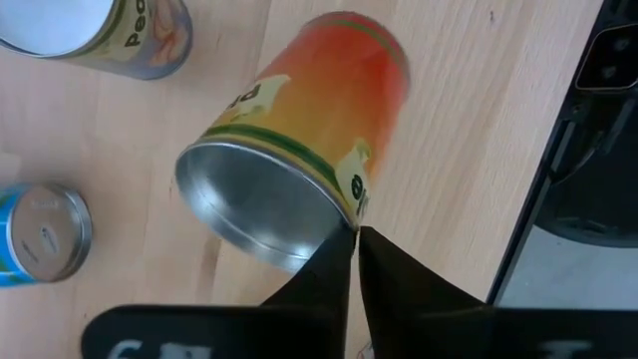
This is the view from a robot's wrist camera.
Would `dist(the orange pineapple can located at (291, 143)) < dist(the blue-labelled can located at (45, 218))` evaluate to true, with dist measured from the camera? Yes
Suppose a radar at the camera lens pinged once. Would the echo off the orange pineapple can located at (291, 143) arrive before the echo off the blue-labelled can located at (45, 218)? Yes
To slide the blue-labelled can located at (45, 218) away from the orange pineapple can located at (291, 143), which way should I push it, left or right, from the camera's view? Left
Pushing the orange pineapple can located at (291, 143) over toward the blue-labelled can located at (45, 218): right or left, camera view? Left
